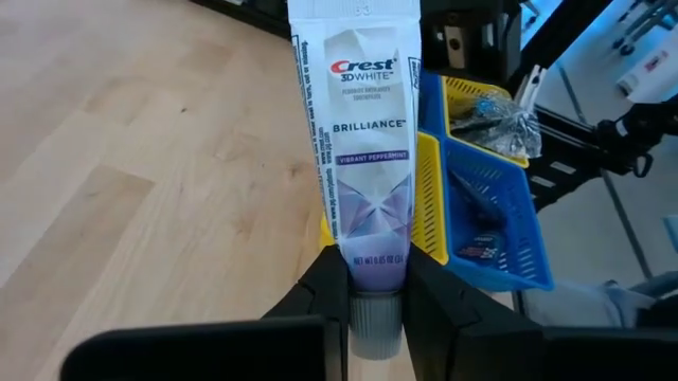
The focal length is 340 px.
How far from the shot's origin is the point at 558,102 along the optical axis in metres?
2.61

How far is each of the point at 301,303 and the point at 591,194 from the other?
2.50 meters

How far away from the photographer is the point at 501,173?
40.4 cm

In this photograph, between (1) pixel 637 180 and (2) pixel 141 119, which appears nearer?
(2) pixel 141 119

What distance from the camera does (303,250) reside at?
1.020 feet

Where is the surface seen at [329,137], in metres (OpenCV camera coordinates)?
(-0.003, -0.015, 0.088)

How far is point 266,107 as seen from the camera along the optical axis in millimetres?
395

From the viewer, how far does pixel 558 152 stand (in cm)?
56.2

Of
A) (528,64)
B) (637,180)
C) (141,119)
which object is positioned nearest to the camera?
(141,119)

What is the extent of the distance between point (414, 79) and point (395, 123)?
0.01m

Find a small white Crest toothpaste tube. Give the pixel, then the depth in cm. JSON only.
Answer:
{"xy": [364, 138], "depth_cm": 8.7}

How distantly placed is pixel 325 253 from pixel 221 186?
0.814 ft

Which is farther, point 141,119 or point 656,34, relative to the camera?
point 656,34

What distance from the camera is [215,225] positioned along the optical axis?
0.971 feet

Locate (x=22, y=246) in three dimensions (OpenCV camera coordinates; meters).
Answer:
(-0.225, 0.037, 0.239)

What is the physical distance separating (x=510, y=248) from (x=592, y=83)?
3.50m

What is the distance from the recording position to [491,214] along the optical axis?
1.222ft

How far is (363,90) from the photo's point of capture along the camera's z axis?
85 mm
